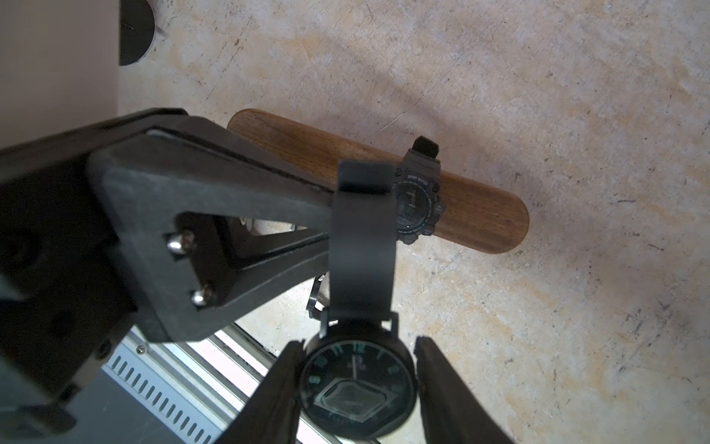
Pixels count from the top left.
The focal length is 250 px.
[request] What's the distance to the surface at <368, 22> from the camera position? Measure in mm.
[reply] About 284 mm
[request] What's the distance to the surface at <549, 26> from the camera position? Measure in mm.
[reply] About 271 mm
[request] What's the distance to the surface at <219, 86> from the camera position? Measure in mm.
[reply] About 297 mm
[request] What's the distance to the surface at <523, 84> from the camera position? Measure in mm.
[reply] About 273 mm
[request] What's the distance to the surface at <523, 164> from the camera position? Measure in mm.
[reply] About 274 mm
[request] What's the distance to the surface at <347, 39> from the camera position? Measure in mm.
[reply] About 286 mm
